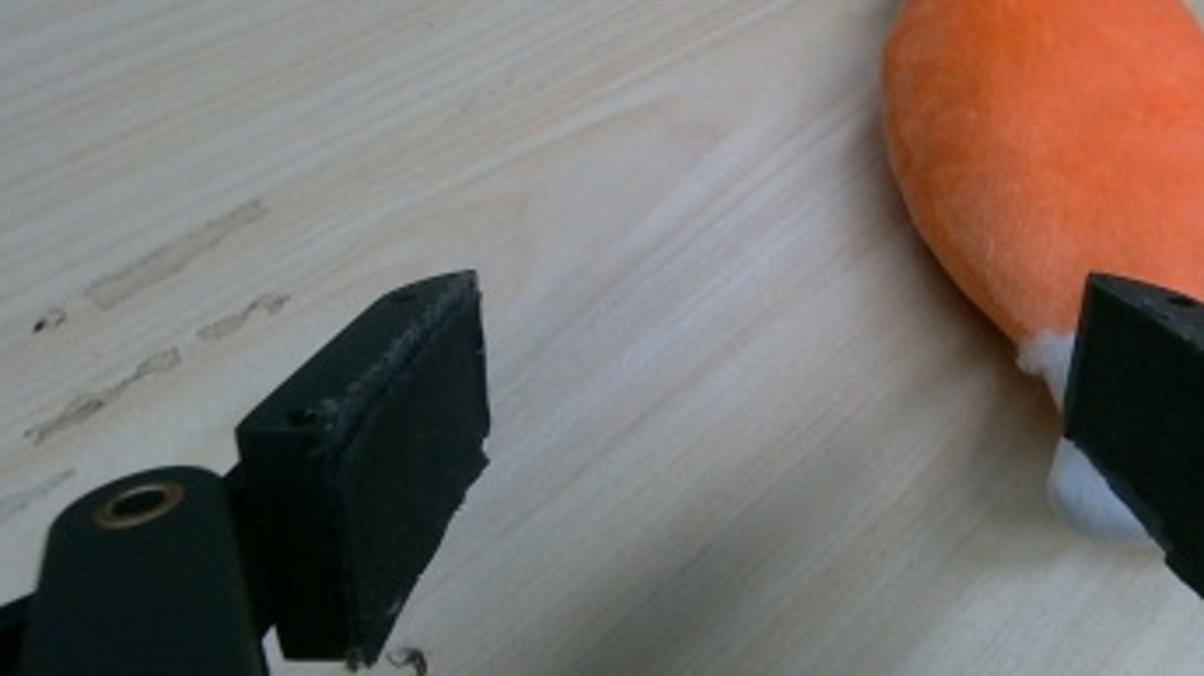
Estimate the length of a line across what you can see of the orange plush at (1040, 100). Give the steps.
Actual size ≈ 7.2 cm
Edge pixels: (897, 184), (1188, 15)
Apparent size = sqrt((1188 - 897)^2 + (184 - 15)^2) = 337 px
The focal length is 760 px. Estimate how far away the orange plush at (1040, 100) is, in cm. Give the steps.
Distance = focal length * actual size / apparent size = 760 * 7.2 / 337 = 16.2 cm
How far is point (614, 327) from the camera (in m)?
0.17
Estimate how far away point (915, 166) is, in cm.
16.6
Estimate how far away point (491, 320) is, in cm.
16.8
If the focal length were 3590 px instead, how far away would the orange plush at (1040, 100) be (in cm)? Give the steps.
Distance = focal length * actual size / apparent size = 3590 * 7.2 / 337 = 76.7 cm
